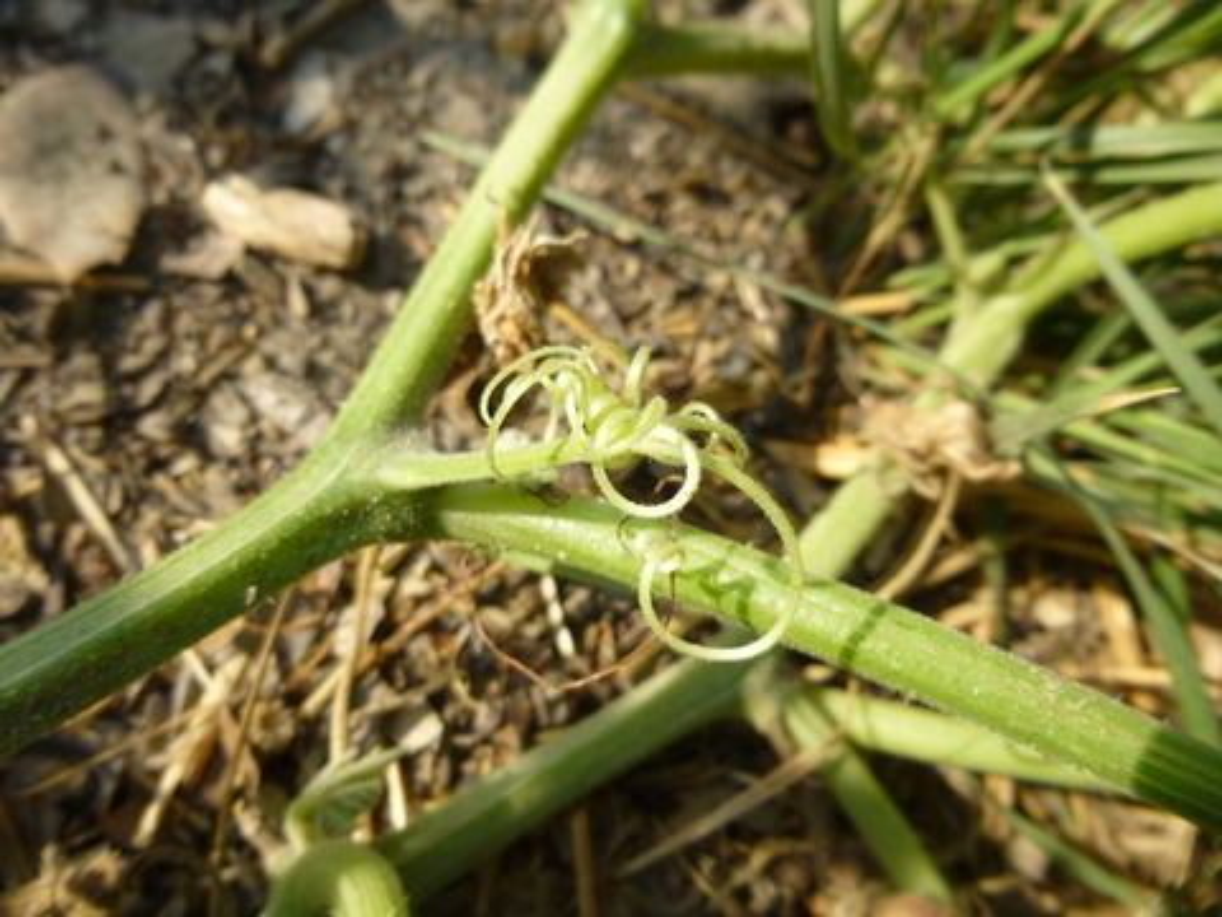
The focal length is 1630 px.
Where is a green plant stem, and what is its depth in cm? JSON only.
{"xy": [561, 773], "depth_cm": 23.9}
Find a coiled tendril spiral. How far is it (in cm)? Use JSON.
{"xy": [627, 441], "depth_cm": 19.3}
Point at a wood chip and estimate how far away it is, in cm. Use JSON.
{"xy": [286, 222], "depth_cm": 26.6}
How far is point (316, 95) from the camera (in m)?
0.285
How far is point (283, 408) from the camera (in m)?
0.258
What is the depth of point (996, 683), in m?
0.202
